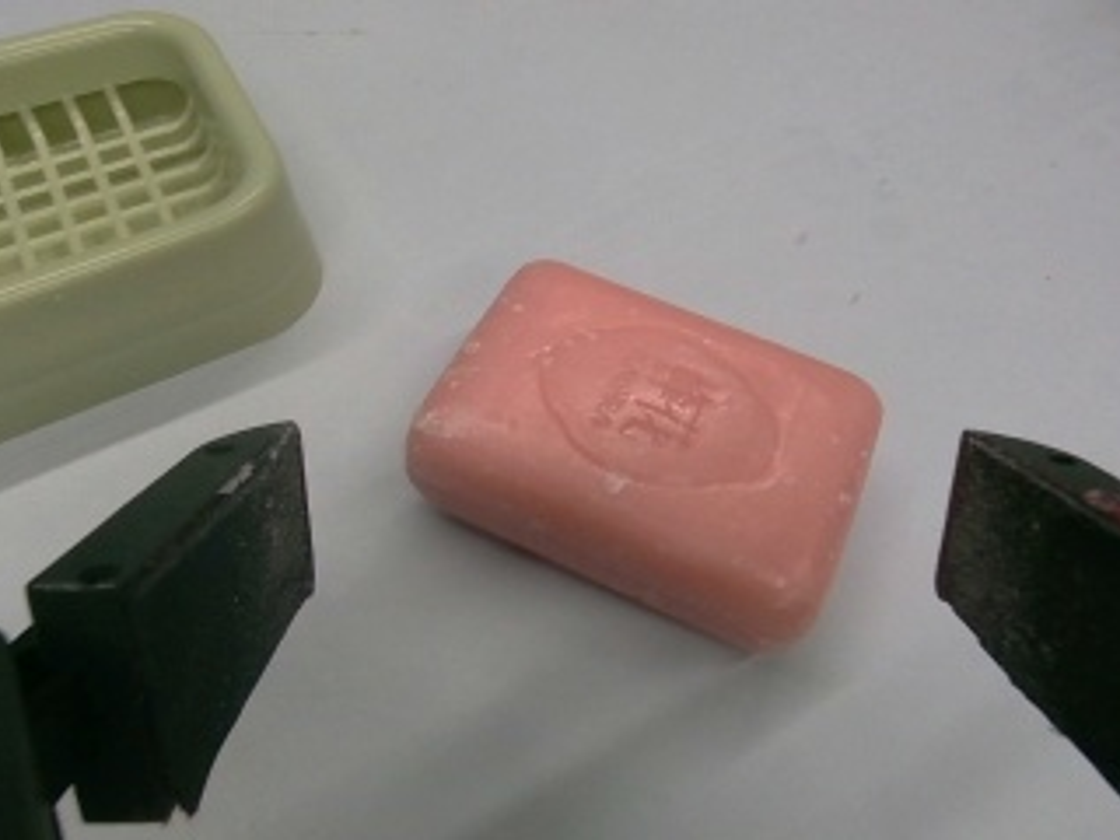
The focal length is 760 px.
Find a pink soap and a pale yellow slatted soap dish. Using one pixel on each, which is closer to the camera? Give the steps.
Pink soap: at (638, 442), depth ~ 13.2 cm
Pale yellow slatted soap dish: at (22, 148), depth ~ 18.8 cm
Comparison: 13.2 < 18.8
Answer: pink soap
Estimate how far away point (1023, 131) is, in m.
0.23
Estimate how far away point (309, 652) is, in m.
0.14
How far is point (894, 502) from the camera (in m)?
0.16
